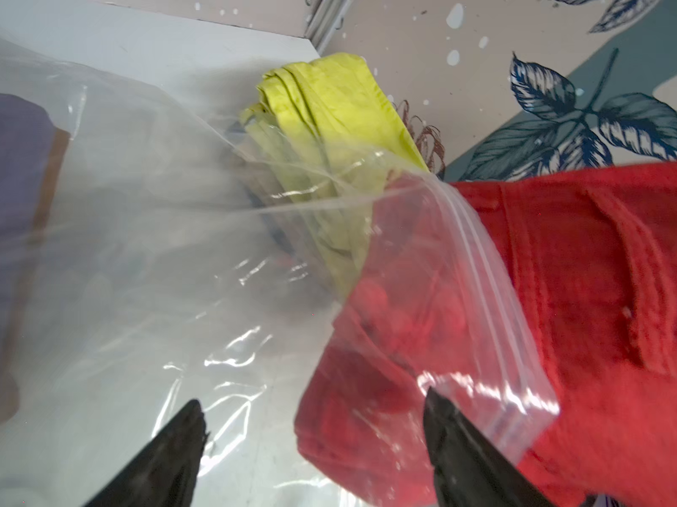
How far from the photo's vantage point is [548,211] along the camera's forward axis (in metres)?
0.204

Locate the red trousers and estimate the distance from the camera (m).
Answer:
(614, 307), 0.164 m

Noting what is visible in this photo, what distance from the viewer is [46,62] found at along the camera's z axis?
0.282 m

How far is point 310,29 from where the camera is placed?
0.670 metres

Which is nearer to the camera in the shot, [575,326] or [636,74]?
[575,326]

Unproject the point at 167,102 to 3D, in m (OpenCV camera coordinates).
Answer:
(-0.228, -0.188, 0.357)

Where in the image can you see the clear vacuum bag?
(174, 263)

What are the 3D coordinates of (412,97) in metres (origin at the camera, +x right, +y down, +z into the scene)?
(0.157, -0.315, 0.622)

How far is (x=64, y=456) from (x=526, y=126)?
2.364ft

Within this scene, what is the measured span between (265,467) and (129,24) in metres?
0.550

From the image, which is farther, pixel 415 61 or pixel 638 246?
pixel 415 61

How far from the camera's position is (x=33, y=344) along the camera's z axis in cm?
20.1

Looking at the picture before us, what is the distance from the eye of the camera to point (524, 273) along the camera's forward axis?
183mm

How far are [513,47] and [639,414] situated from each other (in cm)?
55.5

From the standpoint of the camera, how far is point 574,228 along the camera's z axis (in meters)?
0.191

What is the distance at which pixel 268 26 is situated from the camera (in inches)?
23.50

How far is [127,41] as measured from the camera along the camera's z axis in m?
0.355

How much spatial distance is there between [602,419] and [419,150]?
585mm
